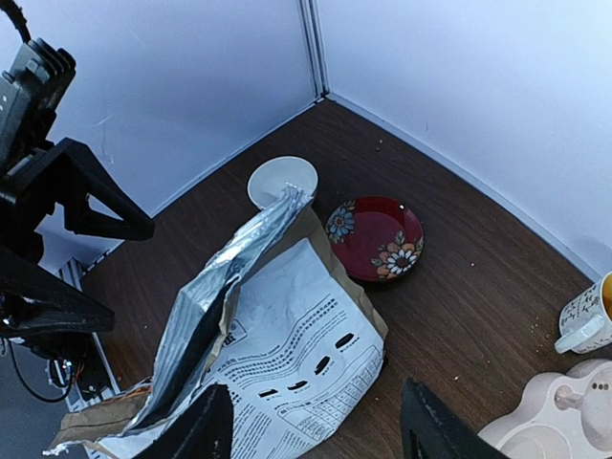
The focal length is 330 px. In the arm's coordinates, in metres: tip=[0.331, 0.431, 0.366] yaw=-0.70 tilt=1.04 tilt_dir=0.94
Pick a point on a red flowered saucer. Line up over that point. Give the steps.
Red flowered saucer: at (375, 233)
Going straight down, the gripper lands at: (348, 421)
Offset right in the image ≈ 0.060 m
Offset up in the image ≈ 0.282 m
Image right, in the arm's axes = (cos(yaw), sin(yaw)) = (cos(-0.70), sin(-0.70)) = (0.765, -0.644)
Image up, in the arm's axes = (-sin(yaw), cos(yaw)) = (0.644, 0.765)
Move = offset right × image right + offset up × image up = 0.060 × (0.765, -0.644) + 0.282 × (0.644, 0.765) = (0.228, 0.177) m
New position = tip + move = (0.331, 0.431) + (0.228, 0.177) = (0.559, 0.608) m
Length of the move = √(0.228² + 0.177²) = 0.289 m
Already lined up (within 0.02 m)? 0.289 ≥ 0.02, so no
